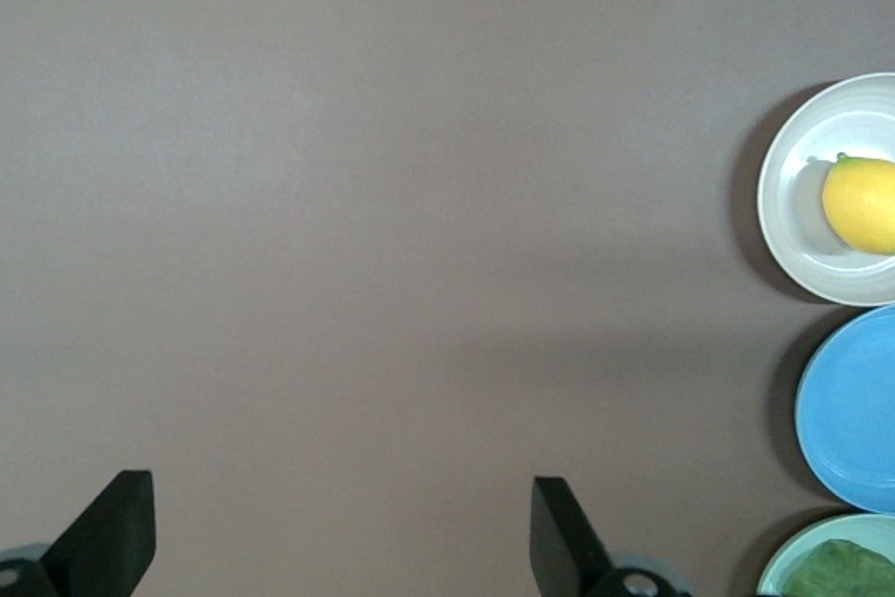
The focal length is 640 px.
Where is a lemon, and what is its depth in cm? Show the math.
Position in the image: (866, 191)
Endpoints: (865, 157), (865, 250)
Apparent size = 250 − 157 = 93 px
Real size ≈ 7.6 cm
Distance from the camera = focal length × real size / apparent size = 640 × 7.6 / 93 = 52.3 cm
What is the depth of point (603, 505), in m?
0.607
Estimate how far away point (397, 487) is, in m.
0.610
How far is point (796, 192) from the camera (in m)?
0.558
